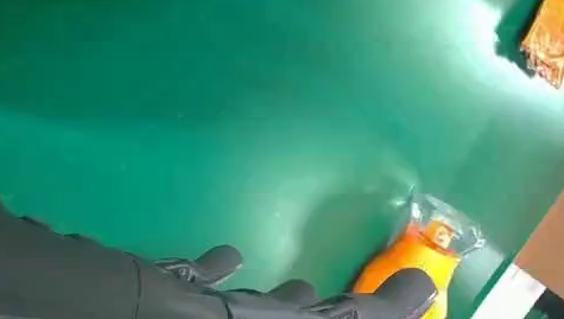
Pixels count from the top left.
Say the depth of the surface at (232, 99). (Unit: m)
It's about 0.226 meters away.
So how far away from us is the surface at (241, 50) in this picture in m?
0.215 meters.
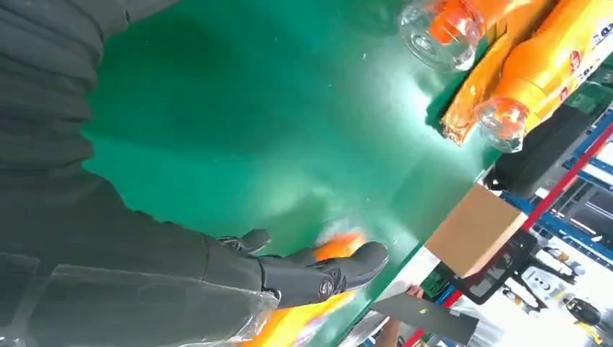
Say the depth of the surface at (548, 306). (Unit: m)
It's about 2.730 meters away.
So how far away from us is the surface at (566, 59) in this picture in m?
0.342 meters.
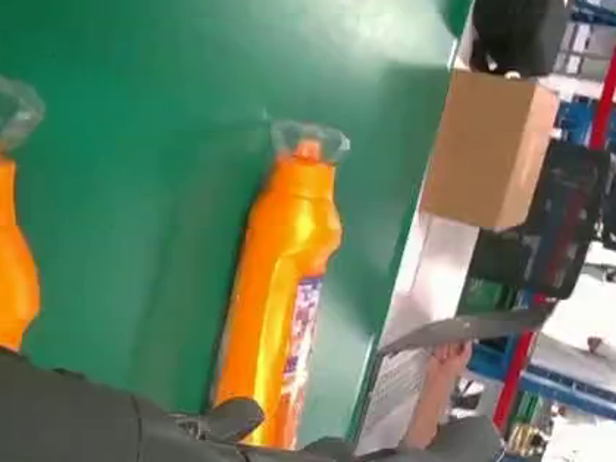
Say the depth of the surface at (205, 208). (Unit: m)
It's about 0.460 meters away.
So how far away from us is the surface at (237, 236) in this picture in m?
0.513 meters.
